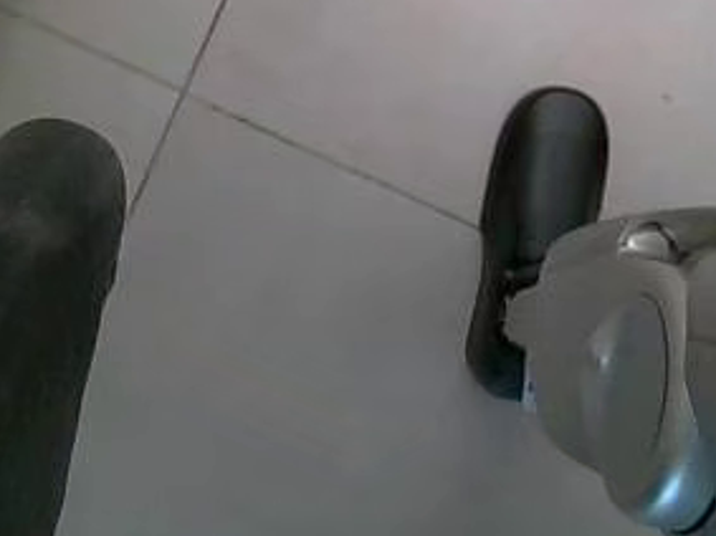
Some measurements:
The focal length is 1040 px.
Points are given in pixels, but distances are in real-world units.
point (368, 314) distance from point (694, 484): 36.1 centimeters
depth at point (514, 13): 60.4 centimeters
depth at point (16, 61): 61.8 centimeters
nearer item, point (368, 314) vs point (694, 484): Point (694, 484)
spatial distance point (444, 281) to point (487, 1): 17.2 centimeters
point (94, 11) distance from lens: 61.0 centimeters
line length point (94, 11) to point (16, 61): 5.8 centimeters
